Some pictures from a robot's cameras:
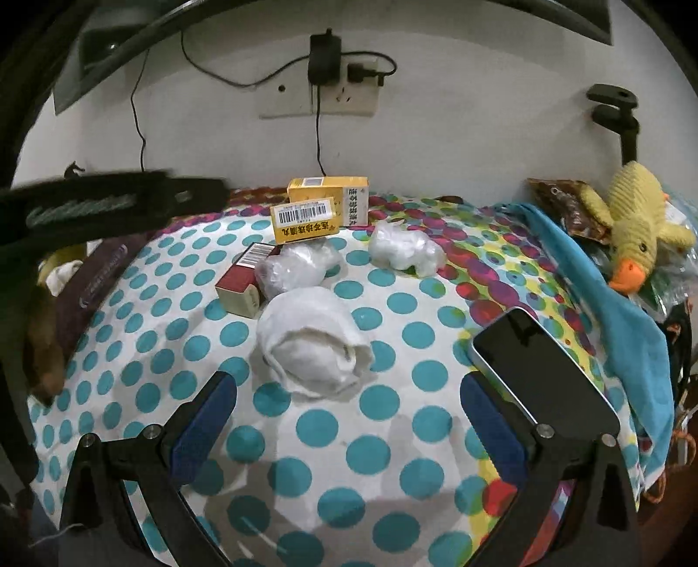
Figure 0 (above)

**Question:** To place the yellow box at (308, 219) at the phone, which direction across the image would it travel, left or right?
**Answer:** right

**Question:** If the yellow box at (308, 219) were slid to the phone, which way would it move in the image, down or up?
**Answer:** down

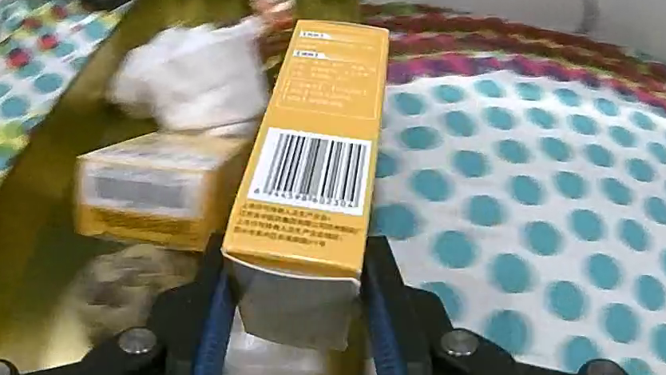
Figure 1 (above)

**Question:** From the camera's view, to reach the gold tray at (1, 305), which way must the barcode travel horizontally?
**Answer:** left

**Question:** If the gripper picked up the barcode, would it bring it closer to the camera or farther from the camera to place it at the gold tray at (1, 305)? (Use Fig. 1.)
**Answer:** farther

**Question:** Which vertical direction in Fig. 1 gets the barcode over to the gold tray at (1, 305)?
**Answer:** down

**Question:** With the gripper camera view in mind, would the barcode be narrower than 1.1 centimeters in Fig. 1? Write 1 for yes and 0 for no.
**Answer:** 0

